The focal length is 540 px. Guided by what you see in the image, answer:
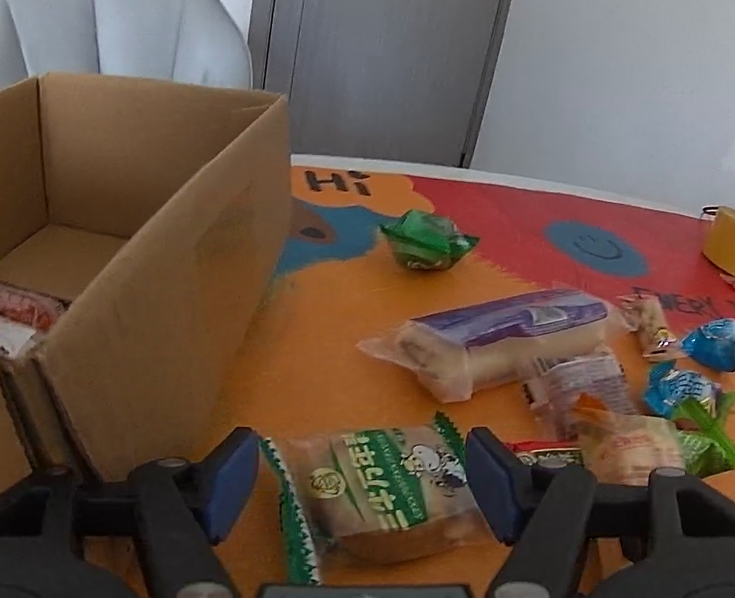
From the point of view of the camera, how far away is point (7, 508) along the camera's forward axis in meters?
0.073

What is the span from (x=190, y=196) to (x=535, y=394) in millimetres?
170

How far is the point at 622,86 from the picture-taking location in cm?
112.2

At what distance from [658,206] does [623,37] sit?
820mm

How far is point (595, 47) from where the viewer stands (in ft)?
3.981

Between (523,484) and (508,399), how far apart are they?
0.144 metres

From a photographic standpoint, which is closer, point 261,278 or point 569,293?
point 261,278

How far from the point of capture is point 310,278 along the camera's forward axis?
300mm

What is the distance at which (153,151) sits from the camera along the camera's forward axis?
0.857 feet

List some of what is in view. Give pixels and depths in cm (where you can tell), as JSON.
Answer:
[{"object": "orange-red packet", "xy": [11, 311]}, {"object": "open cardboard box", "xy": [168, 289], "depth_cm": 13.5}, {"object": "green-edged bread packet", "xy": [379, 493], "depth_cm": 16.6}, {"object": "green packet", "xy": [430, 242], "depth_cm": 30.1}, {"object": "purple cake roll", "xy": [502, 340], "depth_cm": 23.3}, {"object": "grey chair", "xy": [110, 28], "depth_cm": 68.7}]

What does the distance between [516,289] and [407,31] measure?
5.288 feet

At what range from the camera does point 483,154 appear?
1.879m

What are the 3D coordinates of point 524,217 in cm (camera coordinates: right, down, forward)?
(13.0, -6.8, 43.3)

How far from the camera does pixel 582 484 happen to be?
0.295 feet

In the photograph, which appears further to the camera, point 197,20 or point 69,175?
point 197,20

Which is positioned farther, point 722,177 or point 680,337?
point 722,177

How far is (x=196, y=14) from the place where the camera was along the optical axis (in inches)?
28.95

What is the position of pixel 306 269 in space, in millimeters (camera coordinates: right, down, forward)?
(-35, -17, 306)
